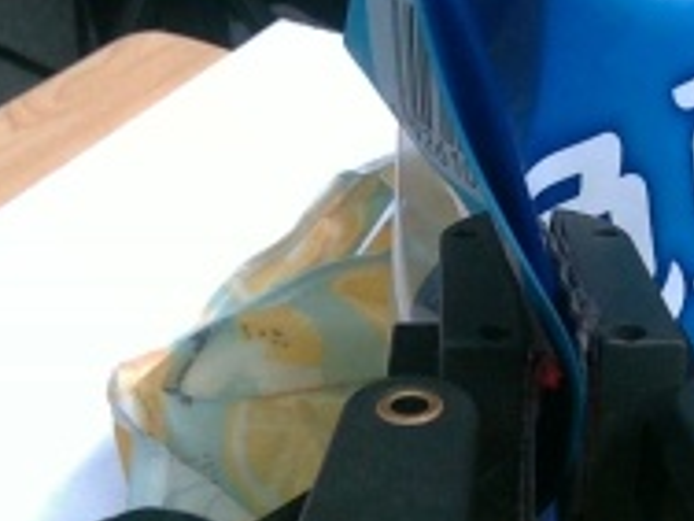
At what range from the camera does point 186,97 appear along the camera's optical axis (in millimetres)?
399

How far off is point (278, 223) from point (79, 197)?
3.29 inches

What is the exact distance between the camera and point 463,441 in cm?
6.7

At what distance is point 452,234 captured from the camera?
0.110 meters

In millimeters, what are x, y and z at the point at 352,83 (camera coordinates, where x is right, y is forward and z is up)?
(4, 406, 89)

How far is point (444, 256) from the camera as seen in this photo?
10.1 centimetres

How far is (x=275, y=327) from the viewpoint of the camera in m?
0.226

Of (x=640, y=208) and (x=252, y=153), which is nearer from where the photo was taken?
(x=640, y=208)

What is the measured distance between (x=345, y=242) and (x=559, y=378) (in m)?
0.165

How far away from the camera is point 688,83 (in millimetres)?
120

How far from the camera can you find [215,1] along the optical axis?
1.439 m

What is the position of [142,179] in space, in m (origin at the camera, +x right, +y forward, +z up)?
(-0.085, 0.353, 0.034)

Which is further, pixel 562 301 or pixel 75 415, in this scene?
pixel 75 415

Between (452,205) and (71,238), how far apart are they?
23.3 centimetres

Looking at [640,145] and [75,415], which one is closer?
[640,145]

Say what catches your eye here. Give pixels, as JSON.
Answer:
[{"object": "blue film", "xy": [633, 90]}]

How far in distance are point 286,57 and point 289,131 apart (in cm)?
6.6

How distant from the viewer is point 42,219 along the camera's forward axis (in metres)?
0.335
